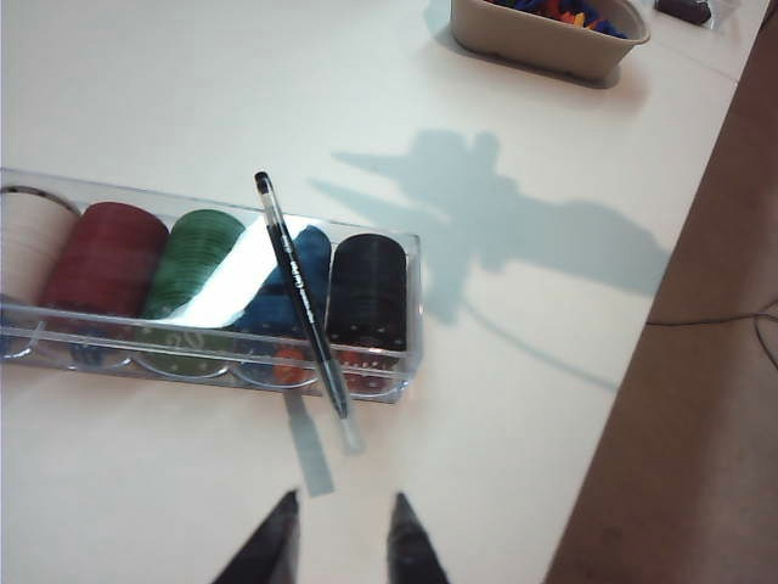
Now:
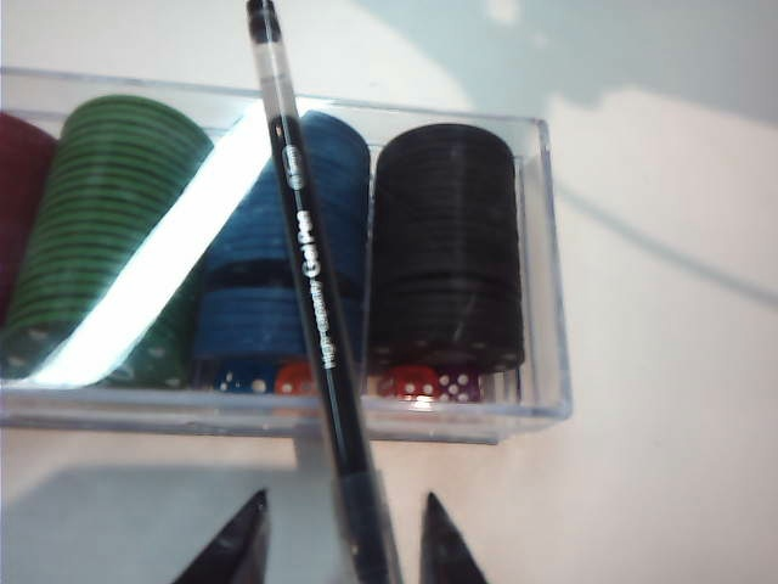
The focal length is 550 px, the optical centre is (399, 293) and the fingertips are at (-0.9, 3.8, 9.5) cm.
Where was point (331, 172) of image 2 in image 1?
[312, 249]
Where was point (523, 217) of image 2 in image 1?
[408, 278]
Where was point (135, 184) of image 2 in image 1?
[219, 248]
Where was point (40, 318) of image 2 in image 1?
[172, 300]
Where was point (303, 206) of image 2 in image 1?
[293, 259]
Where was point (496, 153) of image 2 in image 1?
[393, 248]
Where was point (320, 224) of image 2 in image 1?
[301, 268]
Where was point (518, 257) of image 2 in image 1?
[404, 294]
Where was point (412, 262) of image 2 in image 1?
[350, 291]
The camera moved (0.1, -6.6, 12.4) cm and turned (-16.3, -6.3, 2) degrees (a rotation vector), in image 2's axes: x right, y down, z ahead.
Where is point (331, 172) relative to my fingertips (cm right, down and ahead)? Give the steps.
Match in image 1: (312, 249)
Lens distortion: small
Corrected for the turn = (312, 249) rotated by (16.3, 6.3, -2) degrees = (366, 87)
Shift in y = 87 - 172 = -85 px
Pixels from centre = 87 - 293 = -206 px
Depth = (focal length * move down - pixels from centre * move ahead) / shift = (550 * (-6.6) - (-206) * 12.4) / (-85) = (-3630 - (-2554.4)) / (-85) = -1075.6 / (-85) = 12.7 cm
Right of the camera = (x - centre x) * depth / focal length = (331 - 399) * 12.7 / 550 = -1.6 cm
Down from the camera = (y - centre y) * depth / focal length = (172 - 293) * 12.7 / 550 = -2.8 cm
From the fingertips = (right, down, depth) - fingertips = (-1.6, -2.8, 12.7) - (-0.9, 3.8, 9.5) = (-0.7, -6.6, 3.2) cm
Between the fingers? no
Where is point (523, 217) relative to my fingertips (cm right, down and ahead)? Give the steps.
Match in image 1: (408, 278)
Lens distortion: small
Corrected for the turn = (408, 278) rotated by (16.3, 6.3, -2) degrees = (468, 113)
Shift in y = 113 - 217 = -104 px
Pixels from centre = 113 - 293 = -180 px
Depth = (focal length * move down - pixels from centre * move ahead) / shift = (550 * (-6.6) - (-180) * 12.4) / (-104) = (-3630 - (-2232)) / (-104) = -1398 / (-104) = 13.4 cm
Right of the camera = (x - centre x) * depth / focal length = (523 - 399) * 13.4 / 550 = 3.0 cm
Down from the camera = (y - centre y) * depth / focal length = (217 - 293) * 13.4 / 550 = -1.9 cm
From the fingertips = (right, down, depth) - fingertips = (3.0, -1.9, 13.4) - (-0.9, 3.8, 9.5) = (3.9, -5.7, 3.9) cm
Between the fingers? no
